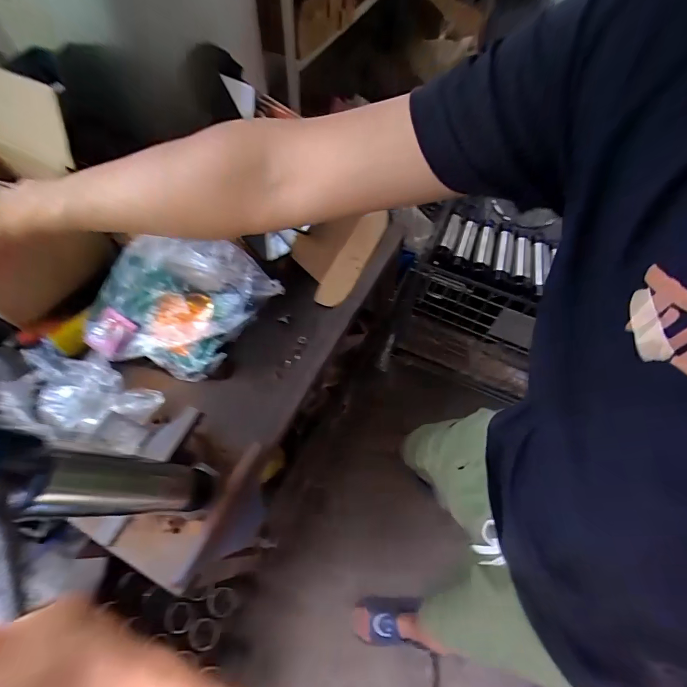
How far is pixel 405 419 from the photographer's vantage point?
4.633ft

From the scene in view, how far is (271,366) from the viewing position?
2.682 ft

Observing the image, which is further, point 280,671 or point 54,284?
point 280,671

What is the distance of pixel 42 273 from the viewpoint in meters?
0.73

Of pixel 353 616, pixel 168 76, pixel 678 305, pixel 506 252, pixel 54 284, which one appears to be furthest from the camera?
pixel 506 252

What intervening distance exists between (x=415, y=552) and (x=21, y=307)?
1.31 m

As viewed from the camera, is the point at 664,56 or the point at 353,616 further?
the point at 353,616

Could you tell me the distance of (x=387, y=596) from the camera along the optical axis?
1210mm

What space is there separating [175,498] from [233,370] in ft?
1.18

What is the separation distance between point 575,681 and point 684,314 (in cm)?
44.2

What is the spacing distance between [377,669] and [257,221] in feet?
4.58

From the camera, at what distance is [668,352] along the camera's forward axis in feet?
0.70

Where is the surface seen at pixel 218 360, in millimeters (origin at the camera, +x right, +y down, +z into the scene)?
(-262, 37, 770)

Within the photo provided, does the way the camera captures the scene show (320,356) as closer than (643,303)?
No

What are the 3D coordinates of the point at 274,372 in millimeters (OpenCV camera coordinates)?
(-154, 66, 819)

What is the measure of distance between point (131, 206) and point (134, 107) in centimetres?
88.4

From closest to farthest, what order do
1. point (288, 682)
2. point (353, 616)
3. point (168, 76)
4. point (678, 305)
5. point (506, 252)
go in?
point (678, 305) → point (168, 76) → point (288, 682) → point (353, 616) → point (506, 252)

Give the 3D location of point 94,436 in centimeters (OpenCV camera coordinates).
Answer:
(-38.8, 14.5, 56.9)

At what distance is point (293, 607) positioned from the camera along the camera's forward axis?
118.2 centimetres

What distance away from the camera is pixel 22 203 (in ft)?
1.08

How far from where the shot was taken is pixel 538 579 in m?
0.43

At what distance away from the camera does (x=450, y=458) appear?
0.65 m

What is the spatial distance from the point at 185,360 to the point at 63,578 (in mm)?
518
